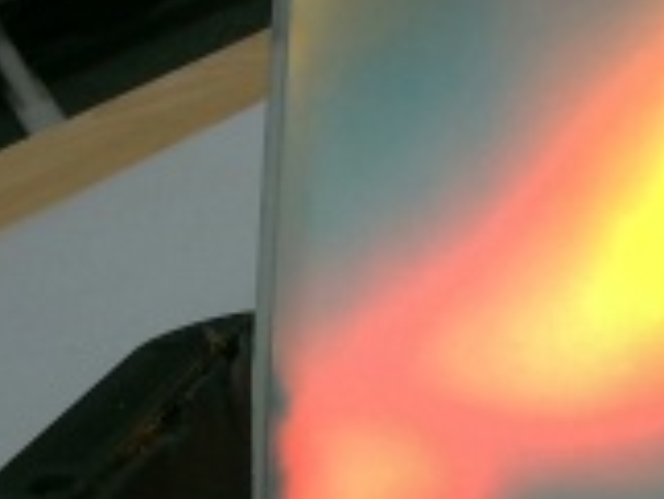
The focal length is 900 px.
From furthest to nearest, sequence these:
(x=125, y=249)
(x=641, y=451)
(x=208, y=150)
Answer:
(x=208, y=150) > (x=125, y=249) > (x=641, y=451)

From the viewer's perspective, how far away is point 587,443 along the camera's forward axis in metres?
0.079

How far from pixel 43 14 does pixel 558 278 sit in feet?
7.016

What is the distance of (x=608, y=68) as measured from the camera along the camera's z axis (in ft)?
0.278

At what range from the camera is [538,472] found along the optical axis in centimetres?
8.0

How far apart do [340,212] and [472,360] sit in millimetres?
19

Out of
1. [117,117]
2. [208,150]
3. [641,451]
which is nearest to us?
[641,451]

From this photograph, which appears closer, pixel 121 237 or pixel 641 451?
pixel 641 451

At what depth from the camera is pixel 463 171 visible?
0.281 feet

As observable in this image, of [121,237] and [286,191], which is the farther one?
[121,237]

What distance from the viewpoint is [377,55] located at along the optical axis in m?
0.090

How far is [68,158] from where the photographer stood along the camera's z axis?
466 mm

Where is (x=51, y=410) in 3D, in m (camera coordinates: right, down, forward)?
(-0.090, 0.054, 0.315)

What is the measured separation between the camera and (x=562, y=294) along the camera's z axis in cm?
8.2

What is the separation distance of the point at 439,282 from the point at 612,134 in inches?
0.86

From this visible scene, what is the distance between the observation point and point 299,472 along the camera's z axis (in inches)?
3.32

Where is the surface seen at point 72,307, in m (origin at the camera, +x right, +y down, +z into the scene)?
(-0.091, 0.022, 0.351)

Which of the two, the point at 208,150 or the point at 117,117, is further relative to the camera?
the point at 117,117

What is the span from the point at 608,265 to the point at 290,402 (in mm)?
32

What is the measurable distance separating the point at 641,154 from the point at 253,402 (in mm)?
44

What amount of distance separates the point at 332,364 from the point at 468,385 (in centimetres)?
1.3

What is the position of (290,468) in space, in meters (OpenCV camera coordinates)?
(-0.004, 0.020, 0.085)

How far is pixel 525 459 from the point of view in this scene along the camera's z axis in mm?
80
